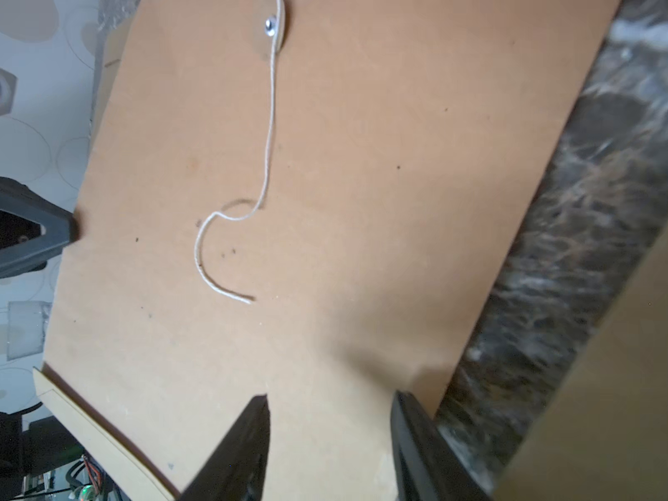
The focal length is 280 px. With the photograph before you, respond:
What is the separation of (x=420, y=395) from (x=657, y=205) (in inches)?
3.22

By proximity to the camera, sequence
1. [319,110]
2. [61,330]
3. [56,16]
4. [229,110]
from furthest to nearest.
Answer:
[56,16]
[61,330]
[229,110]
[319,110]

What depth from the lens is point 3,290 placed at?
0.52 metres

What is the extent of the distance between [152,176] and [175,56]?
68 millimetres

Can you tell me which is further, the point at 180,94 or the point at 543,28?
the point at 180,94

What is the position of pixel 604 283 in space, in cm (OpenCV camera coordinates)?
(7.0, 0.8, 7.3)

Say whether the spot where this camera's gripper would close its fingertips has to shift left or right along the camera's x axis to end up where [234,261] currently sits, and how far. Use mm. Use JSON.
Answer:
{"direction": "left", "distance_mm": 50}

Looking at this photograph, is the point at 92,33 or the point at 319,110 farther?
the point at 92,33

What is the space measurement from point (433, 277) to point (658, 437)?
6.0 centimetres

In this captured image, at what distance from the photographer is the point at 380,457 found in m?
0.11

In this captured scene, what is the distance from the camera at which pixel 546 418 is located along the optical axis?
3.08 inches

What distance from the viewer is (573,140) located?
78mm

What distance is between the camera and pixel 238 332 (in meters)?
0.14

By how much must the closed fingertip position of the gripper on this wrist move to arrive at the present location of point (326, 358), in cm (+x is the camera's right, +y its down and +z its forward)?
(-0.3, -0.8, 2.1)

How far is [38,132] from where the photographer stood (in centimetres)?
50.9

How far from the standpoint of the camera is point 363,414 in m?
0.11

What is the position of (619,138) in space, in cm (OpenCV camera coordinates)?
(7.3, -2.7, 7.2)

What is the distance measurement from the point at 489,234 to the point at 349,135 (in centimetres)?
6.3

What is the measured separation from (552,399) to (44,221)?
272mm

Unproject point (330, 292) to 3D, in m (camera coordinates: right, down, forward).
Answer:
(-0.002, 0.016, 0.116)

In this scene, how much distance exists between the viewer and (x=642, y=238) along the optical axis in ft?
0.23

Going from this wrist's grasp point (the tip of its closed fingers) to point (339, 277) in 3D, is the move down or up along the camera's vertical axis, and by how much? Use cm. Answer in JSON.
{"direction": "up", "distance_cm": 4.0}

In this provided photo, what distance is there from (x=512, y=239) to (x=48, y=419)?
0.56 metres

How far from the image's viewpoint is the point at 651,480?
0.07 m

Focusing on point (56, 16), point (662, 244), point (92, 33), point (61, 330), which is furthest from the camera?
point (92, 33)

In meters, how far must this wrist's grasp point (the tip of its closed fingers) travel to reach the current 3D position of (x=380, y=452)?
0.03

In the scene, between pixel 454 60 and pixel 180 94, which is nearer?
pixel 454 60
